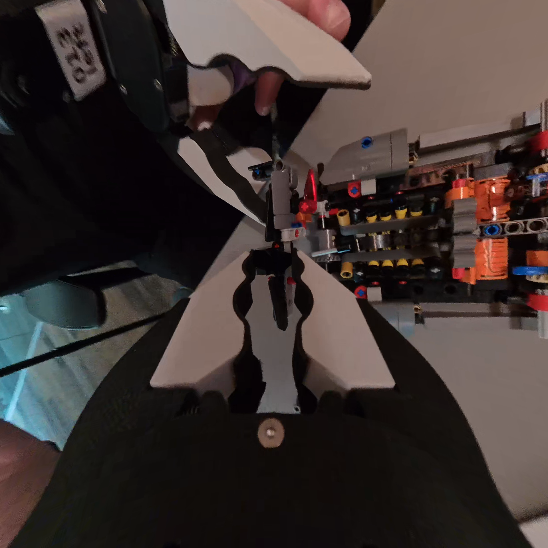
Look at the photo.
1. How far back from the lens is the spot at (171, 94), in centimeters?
Estimated at 14.1 cm.
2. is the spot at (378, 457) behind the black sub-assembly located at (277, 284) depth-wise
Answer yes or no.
No.
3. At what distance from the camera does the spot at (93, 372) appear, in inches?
Roughly 71.8 in from the viewpoint.
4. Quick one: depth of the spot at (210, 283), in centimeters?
About 10.1 cm from the camera.
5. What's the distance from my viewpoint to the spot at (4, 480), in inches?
Its depth is about 6.7 in.
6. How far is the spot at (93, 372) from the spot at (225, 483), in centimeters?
About 239.7 cm apart.
